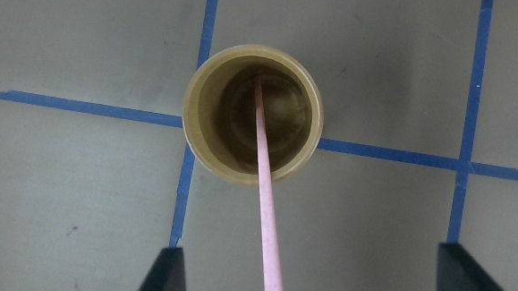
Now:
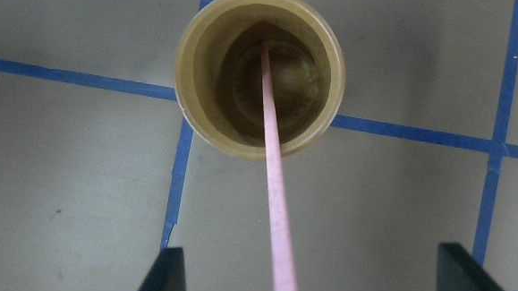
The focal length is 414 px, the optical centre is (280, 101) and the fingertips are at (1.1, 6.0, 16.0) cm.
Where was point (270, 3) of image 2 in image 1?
[261, 55]
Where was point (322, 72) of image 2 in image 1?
[307, 104]
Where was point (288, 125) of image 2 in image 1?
[280, 149]
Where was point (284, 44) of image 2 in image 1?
[275, 77]
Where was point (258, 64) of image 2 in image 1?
[252, 96]
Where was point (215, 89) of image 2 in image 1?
[215, 122]
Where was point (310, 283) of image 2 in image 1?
[301, 288]
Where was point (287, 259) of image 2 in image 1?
[275, 268]
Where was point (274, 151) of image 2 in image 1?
[265, 179]
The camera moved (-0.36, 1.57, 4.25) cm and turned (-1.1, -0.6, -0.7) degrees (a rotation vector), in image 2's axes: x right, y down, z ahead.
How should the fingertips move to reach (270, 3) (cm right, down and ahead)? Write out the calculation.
In image 1: (261, 55)
Lens distortion: small
With the camera's turn undone = (261, 55) rotated by (1.1, 0.6, 0.7) degrees = (266, 47)
Disparity in y = 47 − 3 = 44 px
Pixels from centre = 47 − 101 = -54 px
Depth = (focal length × move down − pixels from centre × move ahead) ÷ disparity = (414 × 1.57 − (-54) × 4.25) ÷ 44 = (649.98 − (-229.5)) ÷ 44 = 879.48 ÷ 44 = 20.0 cm
Right of the camera = (x − centre x) × depth ÷ focal length = (270 − 280) × 20.0 ÷ 414 = -0.5 cm
Down from the camera = (y − centre y) × depth ÷ focal length = (3 − 101) × 20.0 ÷ 414 = -4.7 cm
Offset = (right, down, depth) − fingertips = (-0.5, -4.7, 20.0) − (1.1, 6.0, 16.0) = (-1.6, -10.7, 4.0) cm
Is that point where the fingertips would close? no
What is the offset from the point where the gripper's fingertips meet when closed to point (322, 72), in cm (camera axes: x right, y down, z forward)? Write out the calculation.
In image 1: (307, 104)
Lens distortion: small
With the camera's turn undone = (307, 104) rotated by (1.1, 0.6, 0.7) degrees = (311, 96)
Disparity in y = 96 − 72 = 24 px
Pixels from centre = 96 − 101 = -5 px
Depth = (focal length × move down − pixels from centre × move ahead) ÷ disparity = (414 × 1.57 − (-5) × 4.25) ÷ 24 = (649.98 − (-21.25)) ÷ 24 = 671.23 ÷ 24 = 28.0 cm
Right of the camera = (x − centre x) × depth ÷ focal length = (322 − 280) × 28.0 ÷ 414 = 2.8 cm
Down from the camera = (y − centre y) × depth ÷ focal length = (72 − 101) × 28.0 ÷ 414 = -2.0 cm
Offset = (right, down, depth) − fingertips = (2.8, -2.0, 28.0) − (1.1, 6.0, 16.0) = (1.7, -8.0, 12.0) cm
Is that point where the fingertips would close? no
